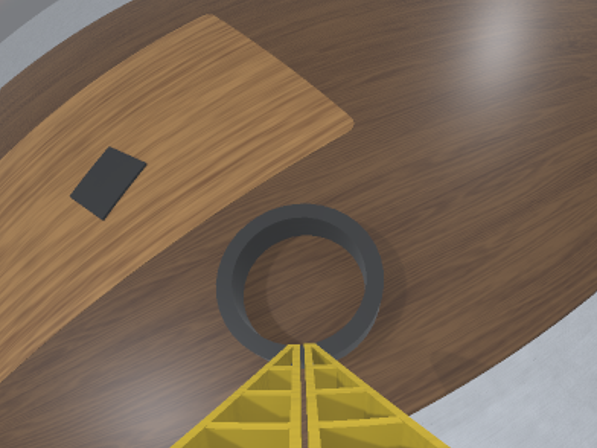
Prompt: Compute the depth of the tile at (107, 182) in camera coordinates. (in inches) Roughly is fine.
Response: Roughly 11 inches.

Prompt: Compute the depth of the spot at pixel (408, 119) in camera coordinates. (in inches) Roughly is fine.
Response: Roughly 11 inches.

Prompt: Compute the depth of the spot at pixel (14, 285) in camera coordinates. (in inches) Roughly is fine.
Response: Roughly 10 inches.

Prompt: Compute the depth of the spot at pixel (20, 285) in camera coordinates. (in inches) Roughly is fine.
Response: Roughly 10 inches.

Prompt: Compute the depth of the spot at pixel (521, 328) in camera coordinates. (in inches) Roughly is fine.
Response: Roughly 7 inches.

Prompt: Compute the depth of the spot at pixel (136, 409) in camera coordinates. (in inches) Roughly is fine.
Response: Roughly 8 inches.

